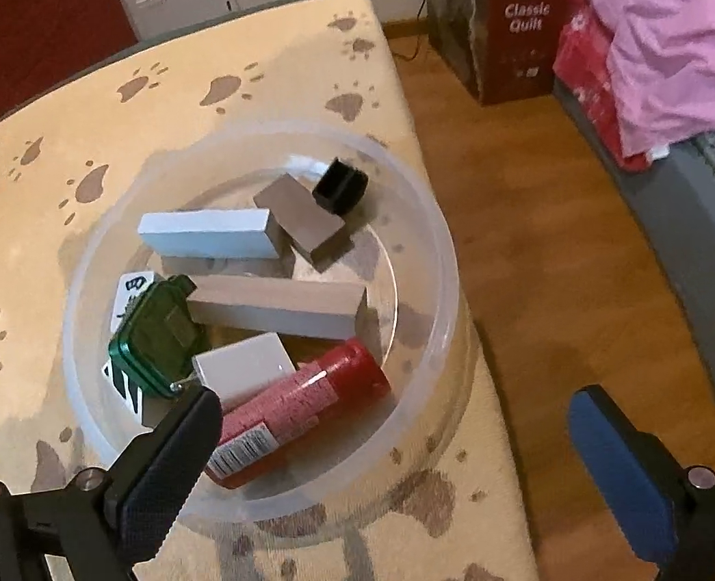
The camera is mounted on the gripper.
Input: Compute the norm of the vector from pixel x=255, y=272 to the wooden floor at x=532, y=263. [cm] Answer in JSON.
Output: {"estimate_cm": 89.1}
Input: From the camera's viewpoint, is the wooden floor at x=532, y=263 closer in than the long pale wooden block at x=278, y=308? Answer in JSON.
Output: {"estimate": false}
Input: What is the depth value of the whole red tube at x=299, y=404, in cm? Answer in JSON.
Output: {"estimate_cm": 17.2}
Input: Tell me the distance between the camera and the red quilt box at x=504, y=16. [cm] Answer in JSON.
Output: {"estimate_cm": 99.7}
Input: What is the distance between the camera and pixel x=132, y=168, in cm? Answer in JSON.
Output: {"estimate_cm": 30.7}
Input: depth check: pixel x=473, y=567 beyond pixel x=277, y=221? Answer in JSON.
Output: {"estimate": false}
Input: Pixel x=255, y=272 vs pixel x=532, y=356, which is nearer the lens? Answer in JSON.
Output: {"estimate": "pixel x=255, y=272"}
Input: depth of pixel x=697, y=439
[cm] Answer in JSON.
Output: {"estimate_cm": 69.9}
